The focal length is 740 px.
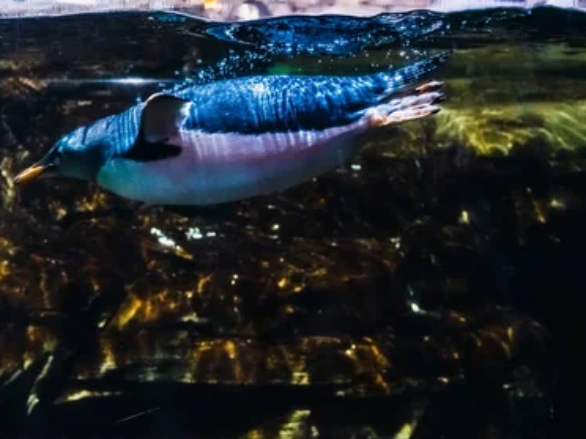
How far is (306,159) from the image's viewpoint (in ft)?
8.98

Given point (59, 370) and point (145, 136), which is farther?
point (59, 370)

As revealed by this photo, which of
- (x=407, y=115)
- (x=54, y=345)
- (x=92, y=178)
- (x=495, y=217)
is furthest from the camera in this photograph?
(x=495, y=217)

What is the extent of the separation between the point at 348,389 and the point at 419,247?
66.2 inches

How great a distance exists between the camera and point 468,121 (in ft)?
27.4

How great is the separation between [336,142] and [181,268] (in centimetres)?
450

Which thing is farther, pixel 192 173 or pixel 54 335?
pixel 54 335

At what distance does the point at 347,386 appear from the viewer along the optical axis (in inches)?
261

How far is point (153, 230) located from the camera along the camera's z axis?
730 cm

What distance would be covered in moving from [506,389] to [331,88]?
5111 millimetres

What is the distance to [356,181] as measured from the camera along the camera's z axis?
7.70 meters

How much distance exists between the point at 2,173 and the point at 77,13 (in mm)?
2610

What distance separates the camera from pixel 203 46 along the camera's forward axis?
8.21 meters

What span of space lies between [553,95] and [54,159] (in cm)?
944

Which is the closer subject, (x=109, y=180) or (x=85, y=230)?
(x=109, y=180)

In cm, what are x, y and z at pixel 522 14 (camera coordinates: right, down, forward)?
(208, -186, 684)

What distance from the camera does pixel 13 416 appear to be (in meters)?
6.70

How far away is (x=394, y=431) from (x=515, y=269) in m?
2.43

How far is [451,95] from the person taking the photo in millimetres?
10829

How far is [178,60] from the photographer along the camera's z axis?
9164 mm

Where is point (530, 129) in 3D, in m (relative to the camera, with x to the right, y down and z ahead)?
(2.64, -1.00, 8.36)

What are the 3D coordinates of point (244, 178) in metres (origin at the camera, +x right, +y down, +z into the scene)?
(-0.18, -0.15, 2.77)

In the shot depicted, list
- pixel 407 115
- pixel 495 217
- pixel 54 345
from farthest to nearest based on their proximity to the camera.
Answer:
pixel 495 217 → pixel 54 345 → pixel 407 115
